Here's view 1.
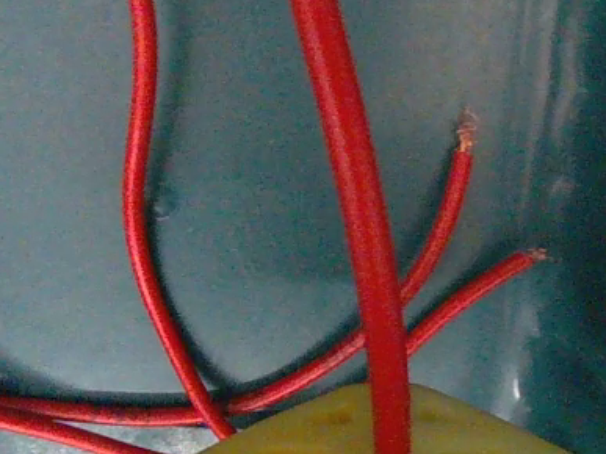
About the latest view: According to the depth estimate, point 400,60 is 0.094 metres from the camera.
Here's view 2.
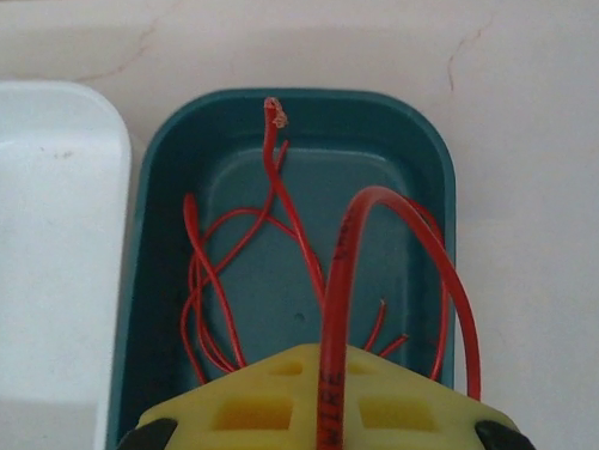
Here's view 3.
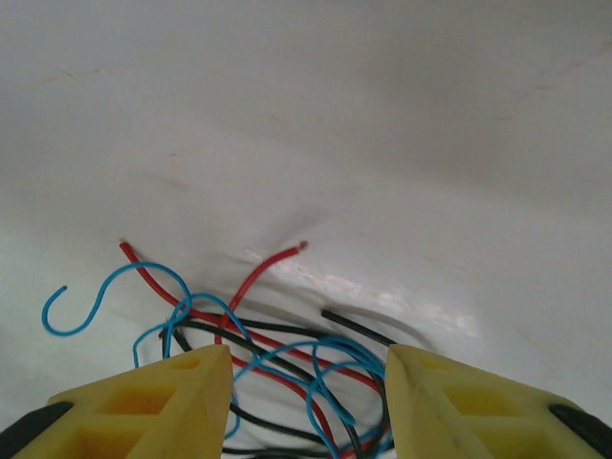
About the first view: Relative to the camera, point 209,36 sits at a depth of 0.094 metres.
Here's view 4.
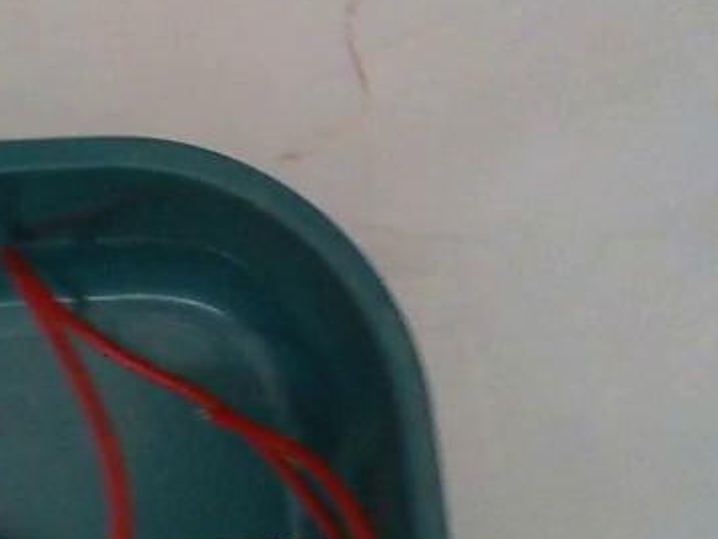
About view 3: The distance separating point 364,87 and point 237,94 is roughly 0.045 metres.
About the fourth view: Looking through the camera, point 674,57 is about 0.217 metres away.
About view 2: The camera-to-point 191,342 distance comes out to 0.297 metres.
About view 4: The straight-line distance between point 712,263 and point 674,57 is 0.055 metres.
